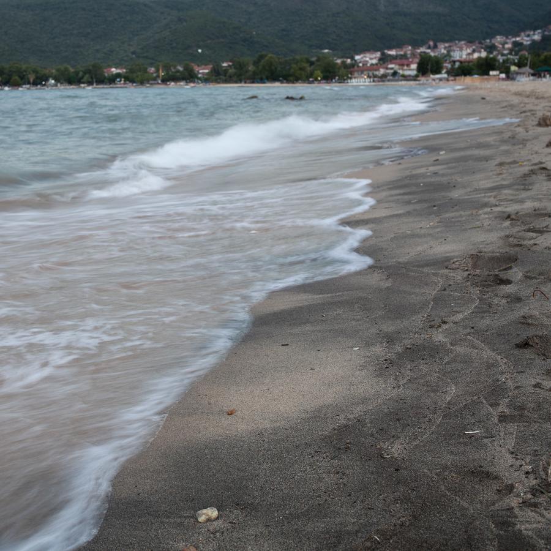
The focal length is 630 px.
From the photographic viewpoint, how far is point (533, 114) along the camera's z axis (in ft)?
62.9

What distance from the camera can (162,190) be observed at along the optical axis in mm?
10375

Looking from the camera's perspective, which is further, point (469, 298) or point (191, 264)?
point (191, 264)

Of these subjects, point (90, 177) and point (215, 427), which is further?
point (90, 177)

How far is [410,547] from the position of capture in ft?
5.78

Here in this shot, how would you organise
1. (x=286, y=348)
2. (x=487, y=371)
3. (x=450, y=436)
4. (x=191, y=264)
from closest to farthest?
1. (x=450, y=436)
2. (x=487, y=371)
3. (x=286, y=348)
4. (x=191, y=264)

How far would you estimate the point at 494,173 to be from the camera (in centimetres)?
806

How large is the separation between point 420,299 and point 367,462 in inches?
73.9

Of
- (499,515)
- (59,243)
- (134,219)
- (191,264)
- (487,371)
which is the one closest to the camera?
(499,515)

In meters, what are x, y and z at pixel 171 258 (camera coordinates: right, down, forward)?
(-0.94, -0.16, 5.64)

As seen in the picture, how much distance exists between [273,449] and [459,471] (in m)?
0.68

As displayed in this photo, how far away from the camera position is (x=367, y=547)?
1.78 m

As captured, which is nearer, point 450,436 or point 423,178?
point 450,436

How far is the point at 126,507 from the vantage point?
213 cm

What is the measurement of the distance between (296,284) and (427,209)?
98.3 inches

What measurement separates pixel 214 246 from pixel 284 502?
4.18 m

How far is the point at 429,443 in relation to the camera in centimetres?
227

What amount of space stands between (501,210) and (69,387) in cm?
428

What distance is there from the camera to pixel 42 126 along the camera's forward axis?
25297 millimetres

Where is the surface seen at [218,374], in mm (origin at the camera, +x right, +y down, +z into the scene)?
(-290, 505, 3176)

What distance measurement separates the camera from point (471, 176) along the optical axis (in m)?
8.21

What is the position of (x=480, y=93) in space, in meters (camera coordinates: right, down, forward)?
(17.29, -15.28, 52.69)

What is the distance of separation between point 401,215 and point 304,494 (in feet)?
16.0
